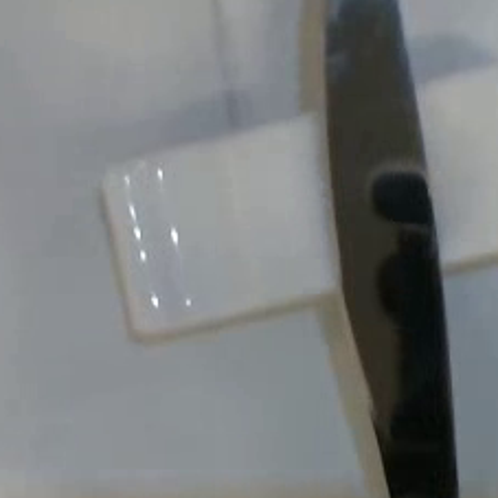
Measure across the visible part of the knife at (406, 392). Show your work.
Real size ≈ 1.4 cm
Edges: (369, 398), (449, 387)
Size in pixels = √((449 − 369)² + (398 − 387)²) = 81 px
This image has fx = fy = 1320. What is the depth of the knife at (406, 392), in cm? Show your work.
Distance = focal length × real size ÷ size in pixels = 1320 × 1.4 ÷ 81 = 22.8 cm
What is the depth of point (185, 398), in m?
0.242
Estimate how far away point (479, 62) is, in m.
0.230
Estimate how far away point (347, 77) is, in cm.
22.2
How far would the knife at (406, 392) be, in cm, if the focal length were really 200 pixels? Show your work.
Distance = focal length × real size ÷ size in pixels = 200 × 1.4 ÷ 81 = 3.5 cm
